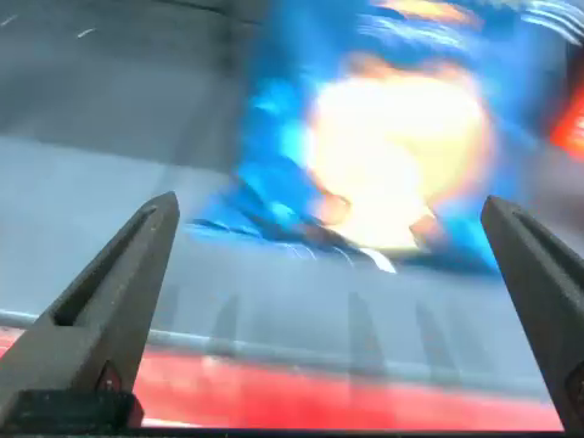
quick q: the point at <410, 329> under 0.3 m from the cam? Yep.
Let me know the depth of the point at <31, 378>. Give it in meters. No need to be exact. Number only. 0.06
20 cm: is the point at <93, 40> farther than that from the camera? Yep.
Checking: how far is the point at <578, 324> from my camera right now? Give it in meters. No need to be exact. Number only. 0.08
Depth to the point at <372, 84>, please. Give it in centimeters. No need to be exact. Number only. 20
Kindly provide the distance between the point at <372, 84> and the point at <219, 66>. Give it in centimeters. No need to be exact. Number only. 22
